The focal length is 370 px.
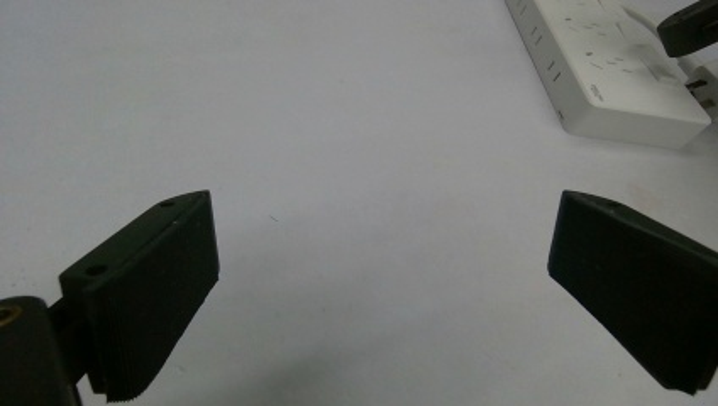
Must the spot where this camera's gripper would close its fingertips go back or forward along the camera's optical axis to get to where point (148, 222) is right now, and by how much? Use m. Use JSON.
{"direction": "back", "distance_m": 0.039}

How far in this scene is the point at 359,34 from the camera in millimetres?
248

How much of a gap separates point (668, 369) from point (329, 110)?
0.17 m

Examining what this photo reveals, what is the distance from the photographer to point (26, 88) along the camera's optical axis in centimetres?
17.5

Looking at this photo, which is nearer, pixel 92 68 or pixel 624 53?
pixel 92 68

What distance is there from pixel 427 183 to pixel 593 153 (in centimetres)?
11.8

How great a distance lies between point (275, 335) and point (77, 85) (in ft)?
0.53

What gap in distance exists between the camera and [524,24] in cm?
28.6

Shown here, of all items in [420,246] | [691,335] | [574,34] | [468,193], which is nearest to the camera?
[691,335]

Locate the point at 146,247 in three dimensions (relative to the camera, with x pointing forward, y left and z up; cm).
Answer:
(6.6, 3.9, -0.8)

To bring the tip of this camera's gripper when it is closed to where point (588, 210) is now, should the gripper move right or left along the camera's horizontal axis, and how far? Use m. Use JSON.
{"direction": "right", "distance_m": 0.043}

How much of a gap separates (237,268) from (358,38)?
17.6 centimetres

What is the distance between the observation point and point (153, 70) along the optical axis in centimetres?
19.6

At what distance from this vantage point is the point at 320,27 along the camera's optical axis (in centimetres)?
24.4

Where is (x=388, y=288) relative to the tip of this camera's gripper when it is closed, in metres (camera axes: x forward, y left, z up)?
(0.038, -0.003, -0.028)

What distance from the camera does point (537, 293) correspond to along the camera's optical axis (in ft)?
0.54

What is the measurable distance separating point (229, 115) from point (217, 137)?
0.02m

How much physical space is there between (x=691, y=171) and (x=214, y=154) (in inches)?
11.31

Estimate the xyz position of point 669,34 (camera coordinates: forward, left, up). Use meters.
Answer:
(0.226, -0.192, 0.104)

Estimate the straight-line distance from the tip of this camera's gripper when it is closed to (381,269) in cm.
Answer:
4.7

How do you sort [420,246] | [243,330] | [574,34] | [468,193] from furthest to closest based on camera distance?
[574,34], [468,193], [420,246], [243,330]

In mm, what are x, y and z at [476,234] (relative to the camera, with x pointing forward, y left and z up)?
(174, -56, -15)

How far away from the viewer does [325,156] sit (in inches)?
7.25

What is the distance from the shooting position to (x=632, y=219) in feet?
0.25

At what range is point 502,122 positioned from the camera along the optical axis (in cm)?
22.4

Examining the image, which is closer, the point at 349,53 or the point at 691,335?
the point at 691,335
